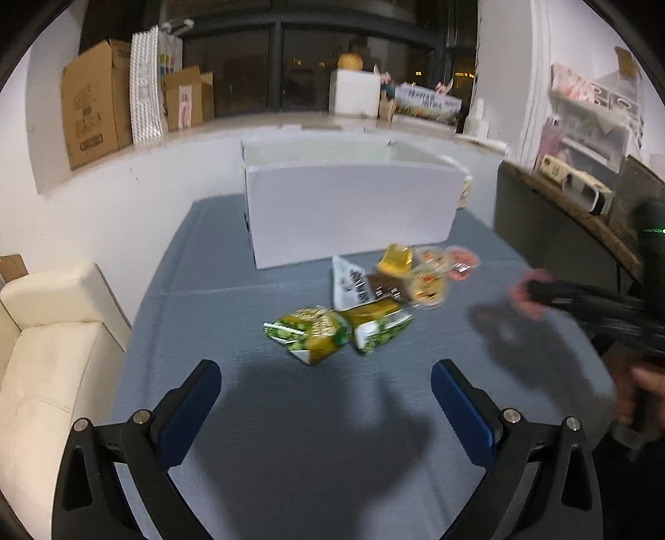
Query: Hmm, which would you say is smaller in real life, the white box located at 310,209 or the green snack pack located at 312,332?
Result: green snack pack
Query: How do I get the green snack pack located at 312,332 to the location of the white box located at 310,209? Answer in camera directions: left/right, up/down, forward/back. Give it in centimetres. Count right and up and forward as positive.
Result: -0.7, 11.6, 7.2
